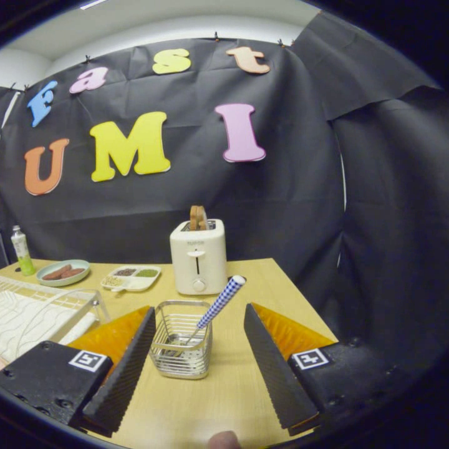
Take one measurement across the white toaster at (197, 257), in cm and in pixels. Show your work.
Real size ≈ 11.8 cm
Opposite edges: (172, 260), (226, 255)
Apparent size = √((226 − 172)² + (260 − 255)²) = 54 px
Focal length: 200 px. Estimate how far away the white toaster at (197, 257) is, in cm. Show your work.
Distance from the camera = focal length × real size / apparent size = 200 × 11.8 / 54 = 43.7 cm
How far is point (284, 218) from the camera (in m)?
0.74
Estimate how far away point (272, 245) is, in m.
0.76
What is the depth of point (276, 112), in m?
0.65
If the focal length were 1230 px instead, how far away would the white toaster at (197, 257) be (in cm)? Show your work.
Distance from the camera = focal length × real size / apparent size = 1230 × 11.8 / 54 = 268.8 cm
